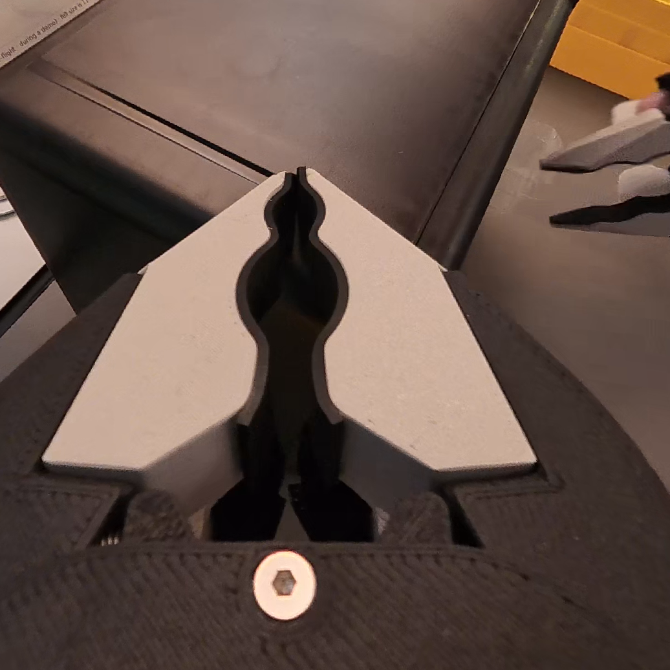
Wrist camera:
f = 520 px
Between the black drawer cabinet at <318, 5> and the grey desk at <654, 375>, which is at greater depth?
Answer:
grey desk
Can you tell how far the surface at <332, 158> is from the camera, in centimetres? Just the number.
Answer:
15.4
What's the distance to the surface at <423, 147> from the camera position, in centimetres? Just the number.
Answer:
16.2
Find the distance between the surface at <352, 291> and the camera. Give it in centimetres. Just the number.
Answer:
9.2
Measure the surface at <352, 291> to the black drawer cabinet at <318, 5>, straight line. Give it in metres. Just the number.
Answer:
0.154
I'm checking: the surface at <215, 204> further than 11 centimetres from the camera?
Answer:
yes
